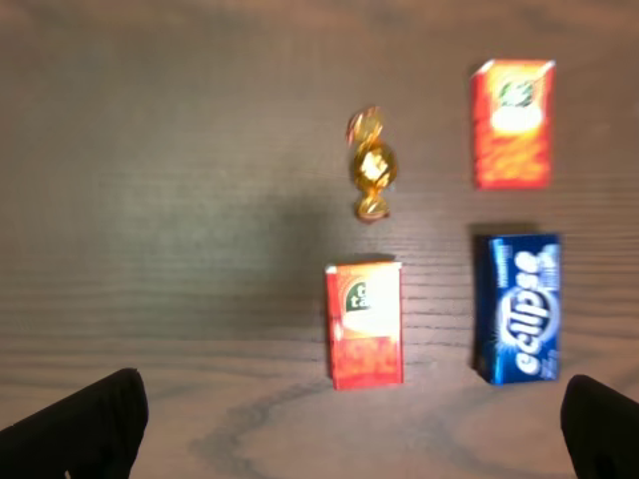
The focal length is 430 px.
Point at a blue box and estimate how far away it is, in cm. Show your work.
Pixel: (517, 309)
Edges: (515, 234), (515, 382)
Span in pixels = 382 − 234 = 148 px
True span ≈ 7.3 cm
Depth = focal length × true span ÷ span in pixels = 430 × 7.3 ÷ 148 = 21.2 cm
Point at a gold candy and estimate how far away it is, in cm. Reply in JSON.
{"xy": [374, 165], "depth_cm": 21.7}
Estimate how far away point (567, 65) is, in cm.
23.5
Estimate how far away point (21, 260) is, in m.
0.203
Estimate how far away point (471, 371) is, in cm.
23.9
